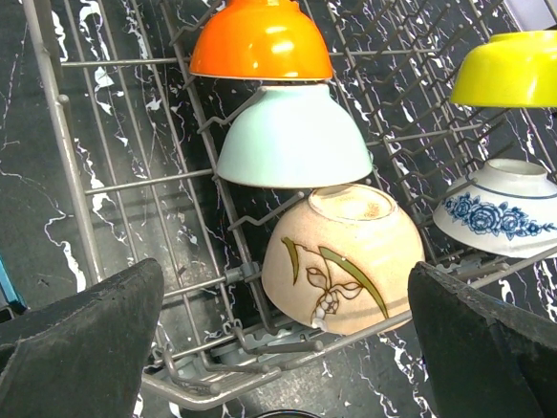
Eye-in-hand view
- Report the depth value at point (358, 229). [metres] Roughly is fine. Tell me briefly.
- 0.24 m, roughly.
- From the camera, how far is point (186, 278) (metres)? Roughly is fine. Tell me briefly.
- 0.34 m or so.
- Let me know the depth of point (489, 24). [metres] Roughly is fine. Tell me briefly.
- It's 0.66 m away.
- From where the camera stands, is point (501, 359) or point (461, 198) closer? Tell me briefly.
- point (501, 359)
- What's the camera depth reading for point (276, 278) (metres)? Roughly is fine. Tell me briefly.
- 0.27 m or so.
